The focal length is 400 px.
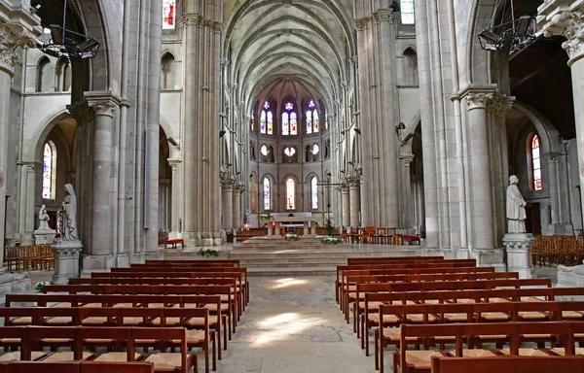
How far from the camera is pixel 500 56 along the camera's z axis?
12.4 metres

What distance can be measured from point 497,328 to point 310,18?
39.3m

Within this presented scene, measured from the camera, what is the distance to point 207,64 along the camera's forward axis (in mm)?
25219

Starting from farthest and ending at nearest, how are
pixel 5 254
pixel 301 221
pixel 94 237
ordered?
pixel 301 221 → pixel 5 254 → pixel 94 237

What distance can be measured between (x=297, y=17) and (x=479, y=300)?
3802cm

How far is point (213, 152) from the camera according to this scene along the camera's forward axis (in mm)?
25031

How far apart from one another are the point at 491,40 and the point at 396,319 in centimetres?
844

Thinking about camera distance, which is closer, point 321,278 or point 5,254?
point 321,278

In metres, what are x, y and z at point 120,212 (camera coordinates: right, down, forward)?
(-5.19, 0.78, 12.16)

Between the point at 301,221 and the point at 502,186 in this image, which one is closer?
the point at 502,186

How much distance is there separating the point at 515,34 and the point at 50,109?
24821mm

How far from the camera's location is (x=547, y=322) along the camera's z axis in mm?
3340

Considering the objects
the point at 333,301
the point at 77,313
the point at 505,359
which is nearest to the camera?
the point at 505,359

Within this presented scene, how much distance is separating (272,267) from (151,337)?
11.6m

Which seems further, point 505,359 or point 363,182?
point 363,182

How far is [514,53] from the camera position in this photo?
54.8ft

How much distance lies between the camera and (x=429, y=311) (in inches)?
168

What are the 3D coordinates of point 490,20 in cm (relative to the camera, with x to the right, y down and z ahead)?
(567, -475, 1151)

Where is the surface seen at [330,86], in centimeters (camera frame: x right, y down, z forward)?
(460, -1194, 4816)

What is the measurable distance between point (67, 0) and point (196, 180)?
13392mm

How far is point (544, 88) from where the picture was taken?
22.2 metres

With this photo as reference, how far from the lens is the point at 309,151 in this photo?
5844 centimetres

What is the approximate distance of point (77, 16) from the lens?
1188 cm
